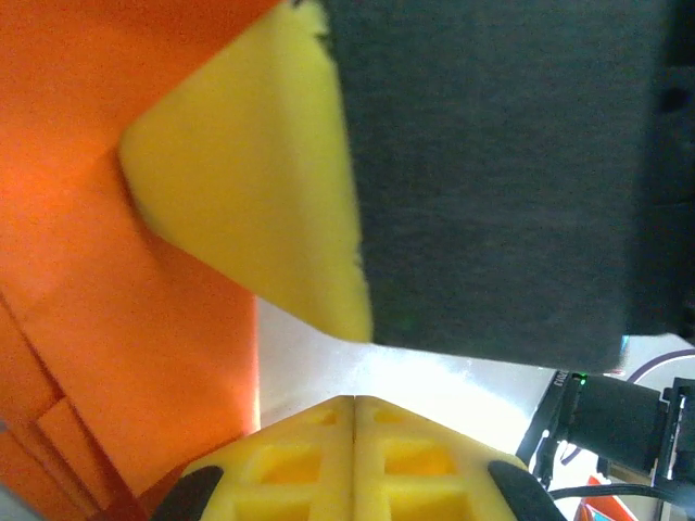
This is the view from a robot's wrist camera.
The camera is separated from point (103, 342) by 0.062 meters.
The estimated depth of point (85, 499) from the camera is 0.065 meters.
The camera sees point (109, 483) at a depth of 0.066 meters.
